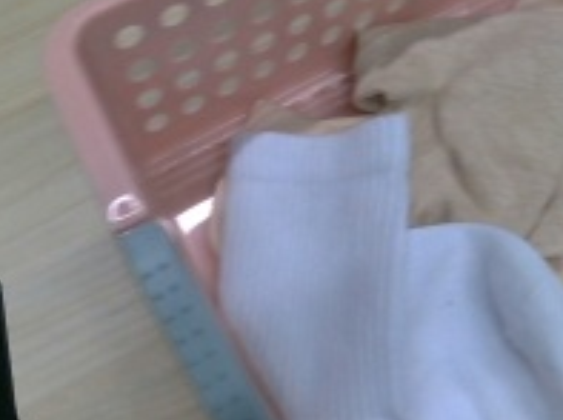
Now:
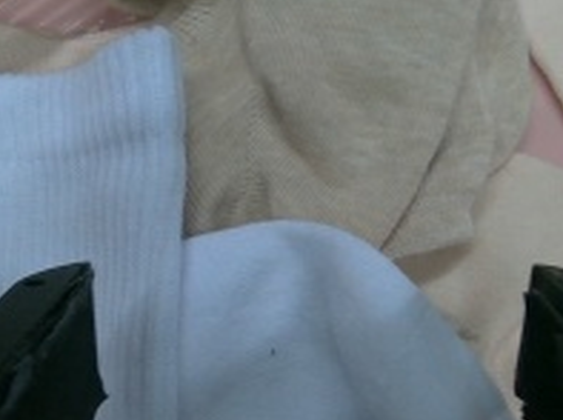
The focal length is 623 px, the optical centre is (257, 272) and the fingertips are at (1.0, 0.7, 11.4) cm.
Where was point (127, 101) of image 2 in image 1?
[378, 153]
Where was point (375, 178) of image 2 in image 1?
[512, 211]
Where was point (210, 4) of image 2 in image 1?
[414, 107]
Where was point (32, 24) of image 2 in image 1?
[298, 109]
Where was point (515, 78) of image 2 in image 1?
out of view
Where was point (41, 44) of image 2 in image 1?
[304, 121]
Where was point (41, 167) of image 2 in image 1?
[311, 187]
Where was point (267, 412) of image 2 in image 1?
[444, 339]
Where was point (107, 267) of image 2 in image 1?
[357, 242]
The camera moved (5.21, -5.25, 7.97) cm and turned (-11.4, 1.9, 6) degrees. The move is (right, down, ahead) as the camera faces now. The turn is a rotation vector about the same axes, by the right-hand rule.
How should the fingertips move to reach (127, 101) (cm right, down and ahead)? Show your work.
Same point in image 1: (378, 153)
Lens distortion: small
With the camera's turn undone = (378, 153) rotated by (11.4, -1.9, -6) degrees = (343, 7)
Disparity in x = 343 - 127 = 216 px
Pixels from centre = 343 - 257 = 86 px
Depth = (focal length * move right - pixels from centre * move ahead) / disparity = (623 * 5.21 - 86 * 7.97) / 216 = (3245.83 - 685.42) / 216 = 2560.41 / 216 = 11.9 cm
Right of the camera = (x - centre x) * depth / focal length = (127 - 257) * 11.9 / 623 = -2.5 cm
Down from the camera = (y - centre y) * depth / focal length = (101 - 272) * 11.9 / 623 = -3.3 cm
From the fingertips = (right, down, depth) - fingertips = (-2.5, -3.3, 11.9) - (1.0, 0.7, 11.4) = (-3.5, -4.0, 0.5) cm
If I closed now, would that point be between the fingertips? no
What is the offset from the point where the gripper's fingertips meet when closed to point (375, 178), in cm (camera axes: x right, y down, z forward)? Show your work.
Same point in image 1: (512, 211)
Lens distortion: small
With the camera's turn undone = (512, 211) rotated by (11.4, -1.9, -6) degrees = (484, 57)
Disparity in y = 57 - 178 = -121 px
Pixels from centre = 57 - 272 = -215 px
Depth = (focal length * move down - pixels from centre * move ahead) / disparity = (623 * (-5.25) - (-215) * 7.97) / (-121) = (-3270.75 - (-1713.55)) / (-121) = -1557.2 / (-121) = 12.9 cm
Right of the camera = (x - centre x) * depth / focal length = (375 - 257) * 12.9 / 623 = 2.4 cm
Down from the camera = (y - centre y) * depth / focal length = (178 - 272) * 12.9 / 623 = -1.9 cm
From the fingertips = (right, down, depth) - fingertips = (2.4, -1.9, 12.9) - (1.0, 0.7, 11.4) = (1.4, -2.6, 1.5) cm
If I closed now, would that point be between the fingertips? no
